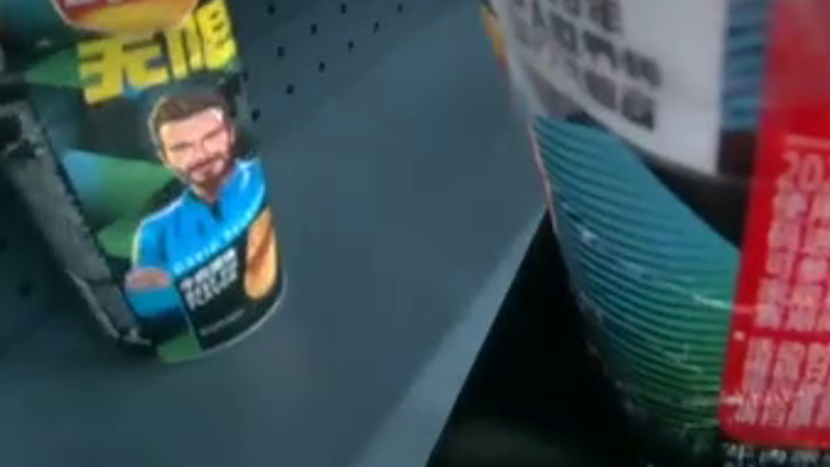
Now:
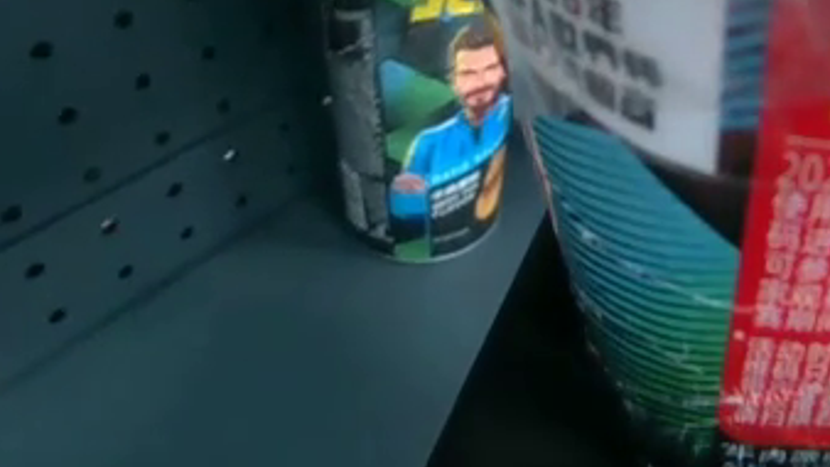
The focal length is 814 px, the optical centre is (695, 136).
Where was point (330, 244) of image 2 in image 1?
[85, 360]
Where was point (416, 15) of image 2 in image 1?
[91, 96]
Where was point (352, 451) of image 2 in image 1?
out of view
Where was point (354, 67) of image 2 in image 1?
[29, 166]
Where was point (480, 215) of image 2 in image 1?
[252, 293]
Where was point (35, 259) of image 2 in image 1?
out of view
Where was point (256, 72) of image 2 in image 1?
out of view
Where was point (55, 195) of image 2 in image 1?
out of view
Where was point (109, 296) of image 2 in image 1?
out of view
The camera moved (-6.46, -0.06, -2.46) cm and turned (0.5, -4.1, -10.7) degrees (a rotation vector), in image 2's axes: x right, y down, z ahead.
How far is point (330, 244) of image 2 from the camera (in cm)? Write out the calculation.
Same point in image 1: (85, 360)
Lens distortion: too large to triangulate
Depth by eye ≈ 34.6 cm
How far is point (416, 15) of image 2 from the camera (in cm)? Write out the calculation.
Same point in image 1: (91, 96)
Lens distortion: too large to triangulate
Depth by eye ≈ 28.0 cm
